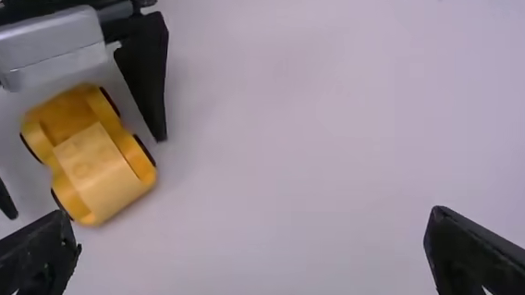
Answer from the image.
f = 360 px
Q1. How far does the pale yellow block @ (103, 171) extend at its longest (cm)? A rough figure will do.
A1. ~5 cm

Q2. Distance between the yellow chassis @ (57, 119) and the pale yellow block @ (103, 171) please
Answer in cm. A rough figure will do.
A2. ~6 cm

